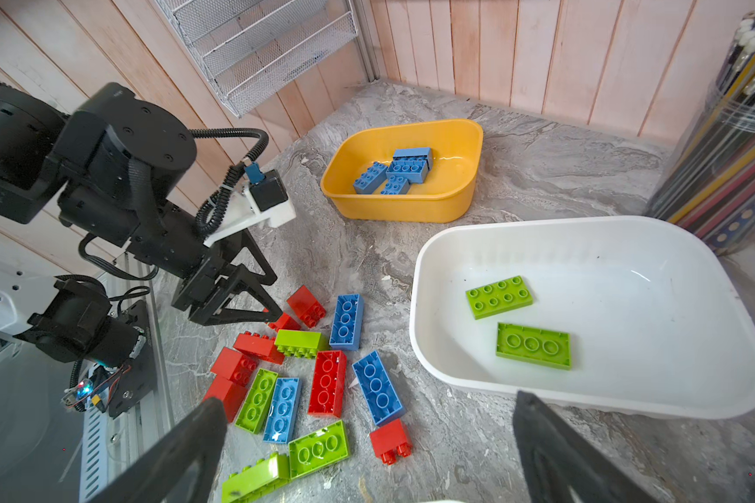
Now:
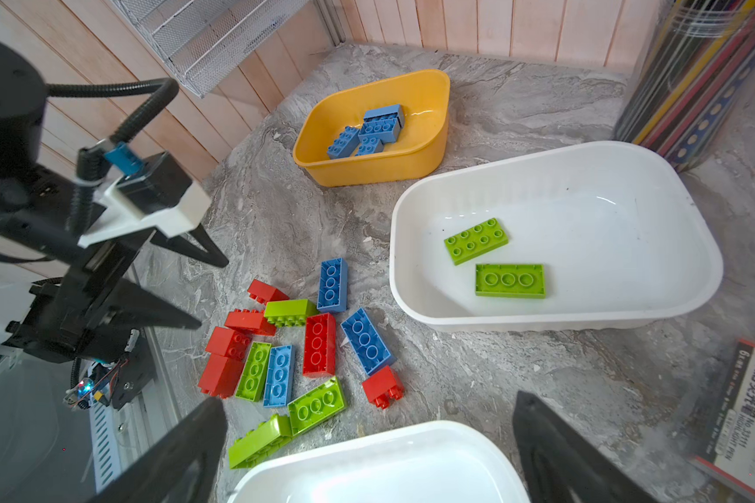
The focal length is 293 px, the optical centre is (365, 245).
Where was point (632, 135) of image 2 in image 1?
[670, 212]
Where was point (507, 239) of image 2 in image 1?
[532, 300]
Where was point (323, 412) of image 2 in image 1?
[325, 458]
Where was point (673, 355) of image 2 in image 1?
[710, 456]
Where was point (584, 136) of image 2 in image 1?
[616, 203]
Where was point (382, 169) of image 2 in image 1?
[408, 210]
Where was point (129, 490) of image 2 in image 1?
on the gripper
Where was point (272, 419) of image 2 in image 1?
[271, 458]
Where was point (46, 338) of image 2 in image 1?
[62, 334]
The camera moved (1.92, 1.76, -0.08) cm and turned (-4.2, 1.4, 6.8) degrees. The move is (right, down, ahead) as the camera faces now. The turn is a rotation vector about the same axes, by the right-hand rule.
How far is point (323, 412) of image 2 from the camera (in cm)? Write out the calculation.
Match in image 1: (325, 458)
Lens distortion: small, but non-square pixels can throw off triangulation
Depth ≈ 31.2 cm
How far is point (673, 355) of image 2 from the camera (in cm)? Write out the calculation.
Match in image 1: (710, 456)
Lens distortion: small, but non-square pixels can throw off triangulation
Depth ≈ 23.7 cm
